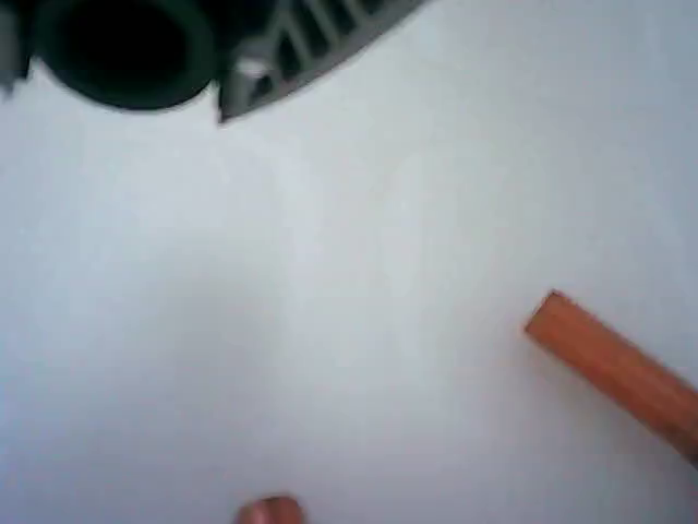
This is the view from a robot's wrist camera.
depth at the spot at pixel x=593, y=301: 7 inches
